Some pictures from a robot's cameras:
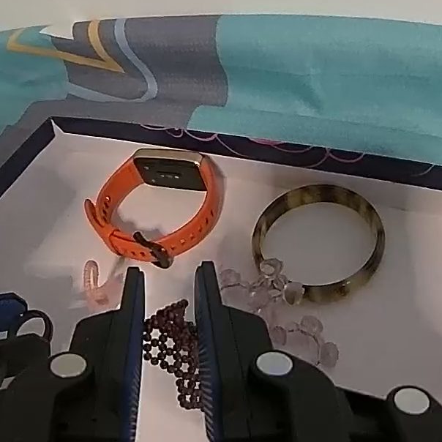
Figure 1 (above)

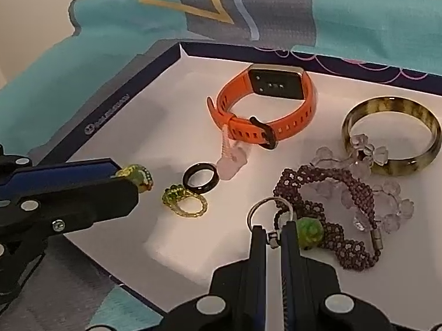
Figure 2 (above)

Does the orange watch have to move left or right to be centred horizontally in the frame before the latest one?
Right
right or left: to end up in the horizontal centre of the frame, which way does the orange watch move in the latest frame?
Left
